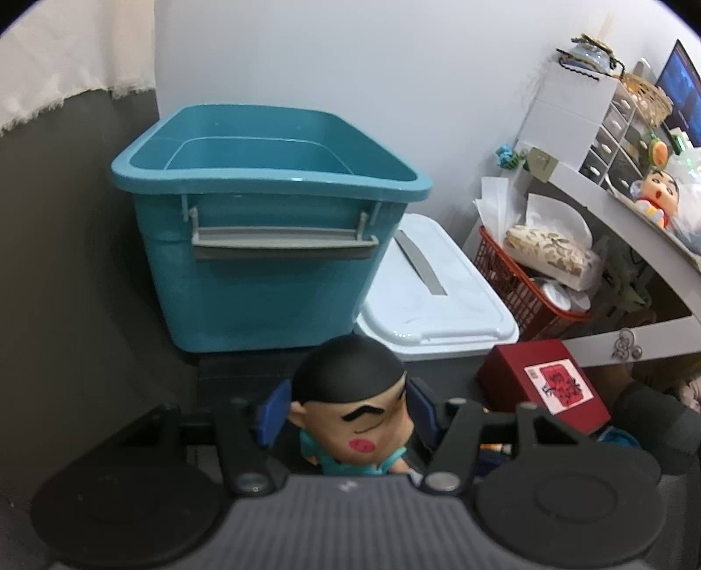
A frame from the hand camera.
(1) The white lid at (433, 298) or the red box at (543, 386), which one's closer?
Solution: the red box
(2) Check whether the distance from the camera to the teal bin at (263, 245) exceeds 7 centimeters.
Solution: yes
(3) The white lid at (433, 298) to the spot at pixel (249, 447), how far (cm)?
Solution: ~28.6 centimeters
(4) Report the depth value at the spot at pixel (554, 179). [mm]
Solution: ~396 millimeters
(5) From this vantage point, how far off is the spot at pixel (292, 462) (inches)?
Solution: ~7.5 inches
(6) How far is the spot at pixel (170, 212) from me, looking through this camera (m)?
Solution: ~0.142 meters
